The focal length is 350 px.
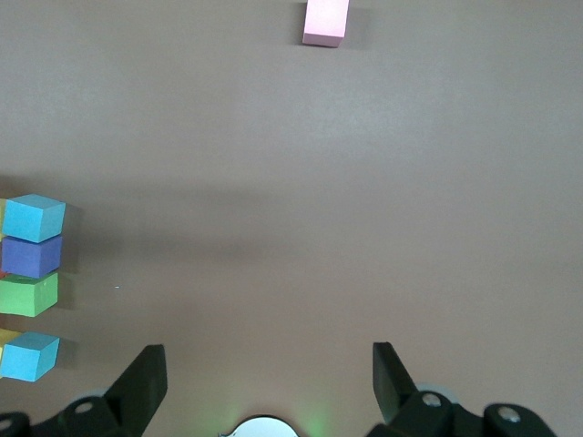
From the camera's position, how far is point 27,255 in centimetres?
57.7

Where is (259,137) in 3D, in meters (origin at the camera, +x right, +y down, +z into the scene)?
(-0.059, -0.141, 0.598)

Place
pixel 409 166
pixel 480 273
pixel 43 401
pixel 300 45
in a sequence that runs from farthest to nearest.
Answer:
pixel 43 401 > pixel 480 273 > pixel 409 166 > pixel 300 45

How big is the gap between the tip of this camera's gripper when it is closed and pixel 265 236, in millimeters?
475

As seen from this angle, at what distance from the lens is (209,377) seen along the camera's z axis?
0.697m

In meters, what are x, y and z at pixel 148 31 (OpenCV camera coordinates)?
(-0.234, -0.303, 0.562)

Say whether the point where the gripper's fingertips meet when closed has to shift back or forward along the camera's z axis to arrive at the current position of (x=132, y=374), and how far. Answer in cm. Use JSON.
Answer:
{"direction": "back", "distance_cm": 4.2}

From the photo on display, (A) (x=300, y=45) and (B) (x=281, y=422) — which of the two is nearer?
(A) (x=300, y=45)

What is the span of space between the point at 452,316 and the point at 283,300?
1.063ft

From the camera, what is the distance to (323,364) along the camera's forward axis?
692mm

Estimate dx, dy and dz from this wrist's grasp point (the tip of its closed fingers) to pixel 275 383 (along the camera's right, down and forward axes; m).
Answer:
(-0.026, 0.268, 0.537)

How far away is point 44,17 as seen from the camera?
55.7cm

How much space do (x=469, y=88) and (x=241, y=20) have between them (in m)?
0.389

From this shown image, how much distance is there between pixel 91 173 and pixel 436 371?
749mm

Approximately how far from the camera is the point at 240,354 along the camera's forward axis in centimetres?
68.7

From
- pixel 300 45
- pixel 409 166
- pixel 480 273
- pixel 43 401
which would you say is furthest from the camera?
pixel 43 401

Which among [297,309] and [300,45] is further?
[297,309]

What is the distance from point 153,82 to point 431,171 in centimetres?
49.4

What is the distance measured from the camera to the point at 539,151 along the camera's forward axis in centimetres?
60.4

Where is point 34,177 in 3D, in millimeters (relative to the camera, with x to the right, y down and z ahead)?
(-455, -75, 611)

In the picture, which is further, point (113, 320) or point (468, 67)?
point (113, 320)

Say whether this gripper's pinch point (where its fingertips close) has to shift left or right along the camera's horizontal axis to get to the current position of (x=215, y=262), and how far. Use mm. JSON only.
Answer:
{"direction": "left", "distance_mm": 133}

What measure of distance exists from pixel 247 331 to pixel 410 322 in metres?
0.313

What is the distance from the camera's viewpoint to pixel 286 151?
604 millimetres

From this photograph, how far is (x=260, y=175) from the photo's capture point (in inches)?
24.10

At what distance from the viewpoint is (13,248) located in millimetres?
575

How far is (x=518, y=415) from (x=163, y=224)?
2.014 ft
